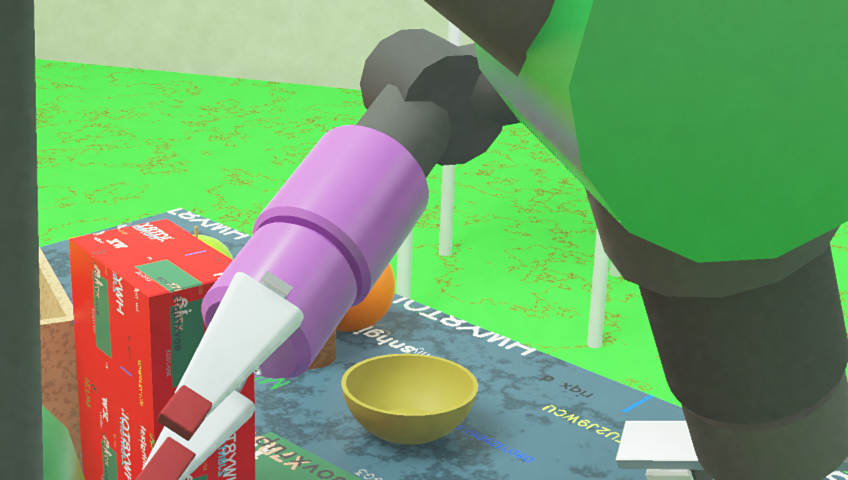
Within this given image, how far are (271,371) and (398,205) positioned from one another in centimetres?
10.2

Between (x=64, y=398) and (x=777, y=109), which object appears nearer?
(x=777, y=109)

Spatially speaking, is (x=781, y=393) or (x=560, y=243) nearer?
(x=781, y=393)

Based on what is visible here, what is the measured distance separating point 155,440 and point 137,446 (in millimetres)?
25

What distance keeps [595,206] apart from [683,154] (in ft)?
0.246

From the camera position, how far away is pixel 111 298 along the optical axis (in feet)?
2.456

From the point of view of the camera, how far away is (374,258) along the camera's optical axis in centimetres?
64.7

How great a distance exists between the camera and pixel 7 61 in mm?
397

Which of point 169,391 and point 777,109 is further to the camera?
point 169,391

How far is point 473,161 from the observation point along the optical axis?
3713mm

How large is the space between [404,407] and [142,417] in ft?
0.843

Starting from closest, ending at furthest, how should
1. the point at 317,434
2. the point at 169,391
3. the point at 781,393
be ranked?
the point at 781,393, the point at 169,391, the point at 317,434

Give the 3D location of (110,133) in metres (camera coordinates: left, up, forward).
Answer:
(0.875, 0.297, 3.840)

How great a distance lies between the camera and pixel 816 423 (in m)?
0.469

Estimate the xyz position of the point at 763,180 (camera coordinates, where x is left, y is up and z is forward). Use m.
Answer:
(-0.092, 0.016, 0.371)

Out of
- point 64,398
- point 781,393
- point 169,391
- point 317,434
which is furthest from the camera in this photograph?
point 317,434

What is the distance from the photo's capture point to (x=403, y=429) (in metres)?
0.891

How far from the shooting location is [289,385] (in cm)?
99.6

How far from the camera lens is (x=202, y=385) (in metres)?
0.553

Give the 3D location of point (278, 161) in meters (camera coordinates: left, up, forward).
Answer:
(0.386, 0.208, 3.653)

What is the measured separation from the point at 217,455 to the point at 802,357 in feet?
1.338

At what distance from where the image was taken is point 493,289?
2.881 metres

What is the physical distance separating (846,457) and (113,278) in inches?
16.14
